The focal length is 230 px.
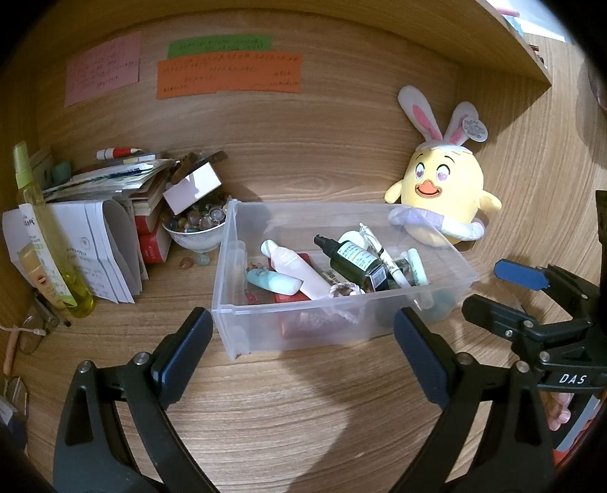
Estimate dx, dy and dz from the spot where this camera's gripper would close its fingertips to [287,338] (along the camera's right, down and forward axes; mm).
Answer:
(-13, 44, 57)

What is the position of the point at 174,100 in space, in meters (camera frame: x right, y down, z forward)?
(-0.180, -0.203, 0.242)

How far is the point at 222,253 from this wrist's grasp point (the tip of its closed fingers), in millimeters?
97

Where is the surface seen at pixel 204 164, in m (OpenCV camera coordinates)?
(-0.121, -0.099, 0.255)

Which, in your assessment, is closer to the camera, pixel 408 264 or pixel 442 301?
pixel 442 301

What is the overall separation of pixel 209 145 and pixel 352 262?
257 millimetres

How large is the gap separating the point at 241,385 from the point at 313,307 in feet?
0.33

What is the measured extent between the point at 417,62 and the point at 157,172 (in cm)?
44.4

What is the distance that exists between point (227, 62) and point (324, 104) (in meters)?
0.16

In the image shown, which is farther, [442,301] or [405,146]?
[405,146]

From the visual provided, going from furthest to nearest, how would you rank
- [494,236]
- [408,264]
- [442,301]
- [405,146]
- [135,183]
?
[405,146], [494,236], [408,264], [442,301], [135,183]

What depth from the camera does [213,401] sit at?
15.3 cm

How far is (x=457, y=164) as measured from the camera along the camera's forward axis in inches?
11.16

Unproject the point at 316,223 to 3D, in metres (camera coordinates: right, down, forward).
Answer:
(0.018, -0.028, 0.307)

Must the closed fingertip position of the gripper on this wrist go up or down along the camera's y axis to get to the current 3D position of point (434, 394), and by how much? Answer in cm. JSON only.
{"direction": "down", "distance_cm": 1.9}

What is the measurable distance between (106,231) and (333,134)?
1.106 ft

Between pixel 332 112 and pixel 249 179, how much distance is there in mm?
169

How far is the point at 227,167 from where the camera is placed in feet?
1.07

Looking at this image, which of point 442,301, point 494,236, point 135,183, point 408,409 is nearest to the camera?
point 408,409

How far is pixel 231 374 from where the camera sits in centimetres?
17.9

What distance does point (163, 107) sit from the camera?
24.2cm

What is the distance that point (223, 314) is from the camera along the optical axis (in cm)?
14.7

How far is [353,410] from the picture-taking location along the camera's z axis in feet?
0.52

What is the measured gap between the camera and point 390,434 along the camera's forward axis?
13.7 centimetres

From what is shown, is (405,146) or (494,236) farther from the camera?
(405,146)

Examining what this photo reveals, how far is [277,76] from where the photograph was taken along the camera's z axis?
0.870 ft

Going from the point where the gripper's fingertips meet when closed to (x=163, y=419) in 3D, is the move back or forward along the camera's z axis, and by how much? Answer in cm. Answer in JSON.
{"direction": "back", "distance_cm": 8.9}
